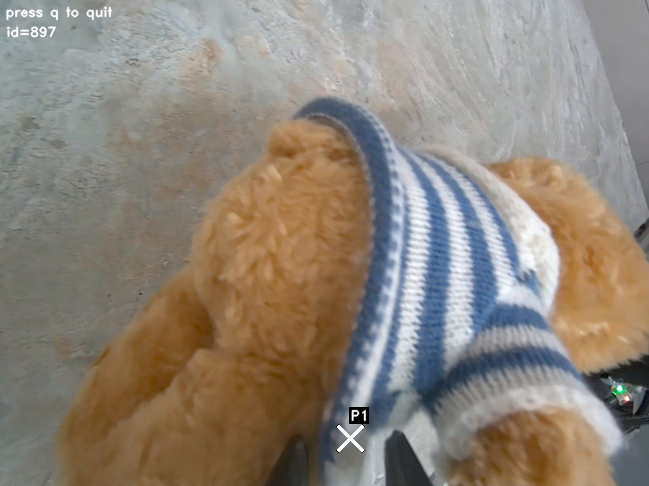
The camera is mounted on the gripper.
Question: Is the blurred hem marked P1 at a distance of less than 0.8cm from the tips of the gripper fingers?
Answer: no

